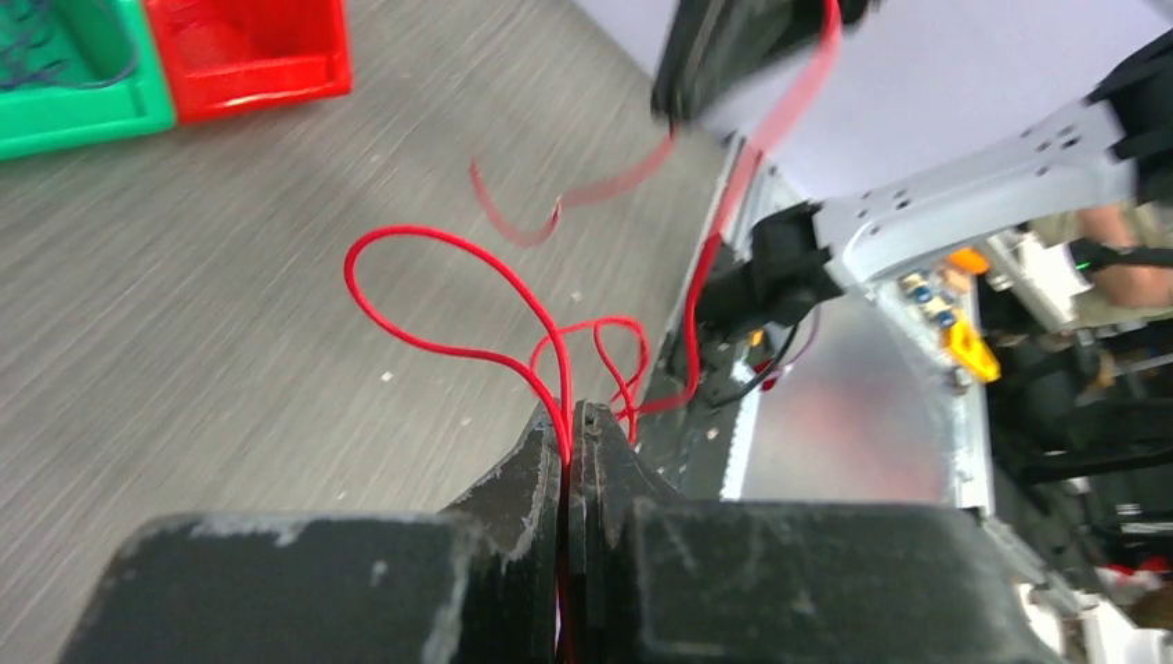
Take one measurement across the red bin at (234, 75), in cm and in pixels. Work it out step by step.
True size ≈ 11.3 cm
Opposite edges: (164, 62), (346, 38)
Size in pixels = √((346 − 164)² + (62 − 38)²) = 184 px
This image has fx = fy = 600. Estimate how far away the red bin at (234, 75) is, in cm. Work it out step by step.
Distance from the camera = focal length × true size / size in pixels = 600 × 11.3 / 184 = 36.8 cm
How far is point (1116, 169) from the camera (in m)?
0.38
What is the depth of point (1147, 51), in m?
0.38
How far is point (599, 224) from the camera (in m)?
0.57
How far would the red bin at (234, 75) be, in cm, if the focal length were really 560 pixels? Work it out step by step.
Distance from the camera = focal length × true size / size in pixels = 560 × 11.3 / 184 = 34.4 cm
